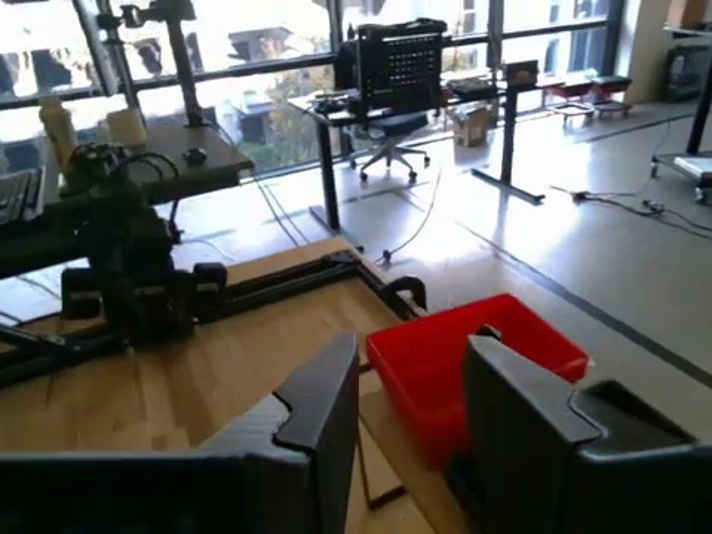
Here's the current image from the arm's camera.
From this vantage point, how far off is the point at column 540, row 335?

That's 0.43 meters.

Depth-wise, which is further back, the point at column 21, row 407 or the point at column 279, row 73?

The point at column 279, row 73 is the more distant one.

How far from the camera would you say the point at column 582, row 511 is?

Around 0.06 meters.

Can you tell how far the point at column 577, row 192 is from the camera?

Around 3.21 meters.

Does the point at column 479, row 95 or the point at column 270, row 94 sit farther from the camera?

It would be the point at column 270, row 94.

Roughly how far is the point at column 540, row 335 from the point at column 279, row 73 in the actual scene?

Around 3.21 meters.

Length of the straight line joining the point at column 21, row 407 and the point at column 270, row 94?

I get 2.95 meters.

